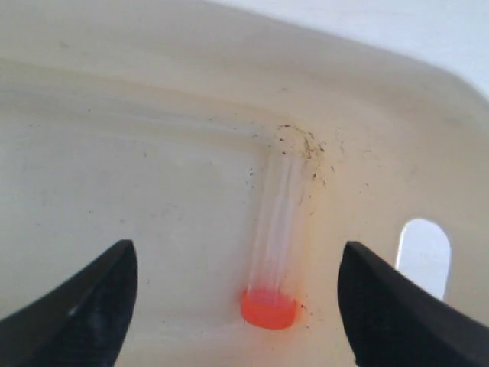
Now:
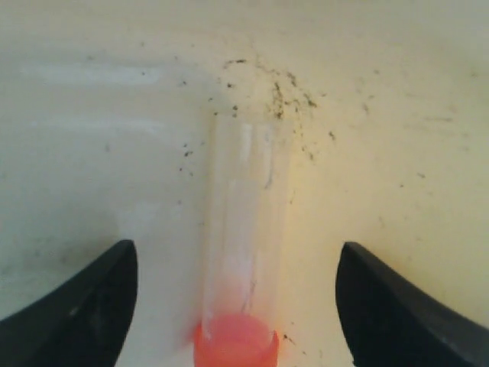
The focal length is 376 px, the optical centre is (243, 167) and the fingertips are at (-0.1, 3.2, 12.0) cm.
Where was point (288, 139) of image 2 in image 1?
[312, 172]
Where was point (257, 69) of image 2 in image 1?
[296, 131]
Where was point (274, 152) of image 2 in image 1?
[303, 180]
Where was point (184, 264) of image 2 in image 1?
[241, 241]
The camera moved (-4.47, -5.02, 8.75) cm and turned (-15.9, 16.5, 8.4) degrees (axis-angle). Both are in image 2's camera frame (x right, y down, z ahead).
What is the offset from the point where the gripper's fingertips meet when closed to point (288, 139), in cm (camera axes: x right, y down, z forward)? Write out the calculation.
In image 1: (312, 172)
Lens distortion: small
Corrected for the turn = (312, 172) rotated by (15.9, -16.5, -8.4) degrees = (195, 63)
Parallax in x = 195 - 288 = -93 px
Pixels from centre = 195 - 243 = -48 px
Depth = (focal length × move right - pixels from centre × move ahead) / parallax = (376 × (-4.47) - (-48) × 8.75) / (-93) = (-1680.72 - (-420)) / (-93) = -1260.72 / (-93) = 13.6 cm
Right of the camera = (x - centre x) × depth / focal length = (288 - 243) × 13.6 / 376 = 1.6 cm
Down from the camera = (y - centre y) × depth / focal length = (139 - 167) × 13.6 / 376 = -1.0 cm
From the fingertips = (right, down, depth) - fingertips = (1.6, -1.0, 13.6) - (-0.1, 3.2, 12.0) = (1.7, -4.2, 1.6) cm
Between the fingers? no
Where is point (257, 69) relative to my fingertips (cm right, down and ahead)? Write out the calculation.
In image 1: (296, 131)
Lens distortion: small
Corrected for the turn = (296, 131) rotated by (15.9, -16.5, -8.4) degrees = (172, 19)
Parallax in x = 172 - 257 = -85 px
Pixels from centre = 172 - 243 = -71 px
Depth = (focal length × move right - pixels from centre × move ahead) / parallax = (376 × (-4.47) - (-71) × 8.75) / (-85) = (-1680.72 - (-621.25)) / (-85) = -1059.47 / (-85) = 12.5 cm
Right of the camera = (x - centre x) × depth / focal length = (257 - 243) × 12.5 / 376 = 0.5 cm
Down from the camera = (y - centre y) × depth / focal length = (69 - 167) × 12.5 / 376 = -3.3 cm
From the fingertips = (right, down, depth) - fingertips = (0.5, -3.3, 12.5) - (-0.1, 3.2, 12.0) = (0.6, -6.5, 0.5) cm
Between the fingers? no
